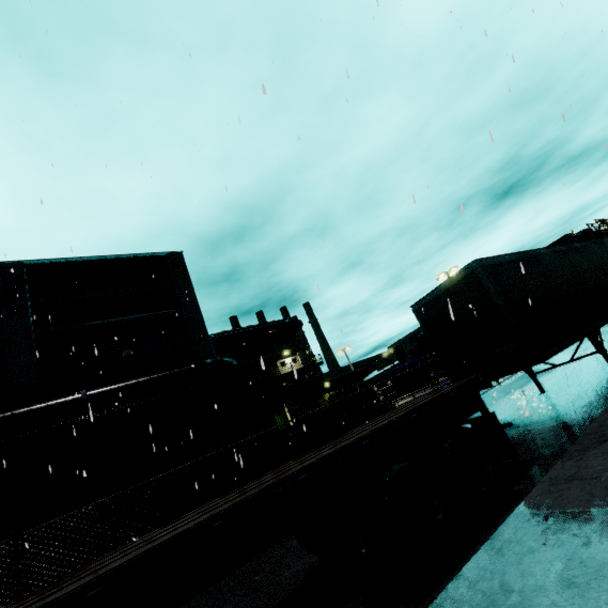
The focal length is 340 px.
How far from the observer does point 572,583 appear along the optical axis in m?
2.16

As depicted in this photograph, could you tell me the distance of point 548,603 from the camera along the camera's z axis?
210cm

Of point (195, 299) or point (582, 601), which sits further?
point (195, 299)

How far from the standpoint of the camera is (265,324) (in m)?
42.1

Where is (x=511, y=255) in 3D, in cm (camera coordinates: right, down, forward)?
(594, -139, 955)

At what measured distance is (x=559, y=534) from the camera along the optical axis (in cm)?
269

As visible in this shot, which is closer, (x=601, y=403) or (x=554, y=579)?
(x=554, y=579)

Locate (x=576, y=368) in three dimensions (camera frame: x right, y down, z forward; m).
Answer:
(10.36, 2.42, 12.70)

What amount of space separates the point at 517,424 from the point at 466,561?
597cm

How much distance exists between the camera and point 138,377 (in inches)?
716

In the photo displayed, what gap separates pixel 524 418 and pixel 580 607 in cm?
828

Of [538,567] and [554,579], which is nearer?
[554,579]

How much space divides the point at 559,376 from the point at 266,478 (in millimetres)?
12688

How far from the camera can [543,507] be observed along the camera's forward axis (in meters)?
3.21

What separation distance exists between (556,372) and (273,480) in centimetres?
1453

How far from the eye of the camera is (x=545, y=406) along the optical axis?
29.9 ft

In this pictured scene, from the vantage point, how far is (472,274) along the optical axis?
8.66m

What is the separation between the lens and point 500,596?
235 centimetres

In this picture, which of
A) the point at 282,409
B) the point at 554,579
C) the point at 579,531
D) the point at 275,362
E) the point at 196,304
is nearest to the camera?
the point at 554,579

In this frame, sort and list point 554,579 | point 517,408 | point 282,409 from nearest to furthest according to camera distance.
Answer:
1. point 554,579
2. point 517,408
3. point 282,409

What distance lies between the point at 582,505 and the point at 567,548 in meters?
0.64

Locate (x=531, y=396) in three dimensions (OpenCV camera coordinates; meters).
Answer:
(7.63, 3.10, 11.28)

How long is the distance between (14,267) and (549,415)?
2335cm
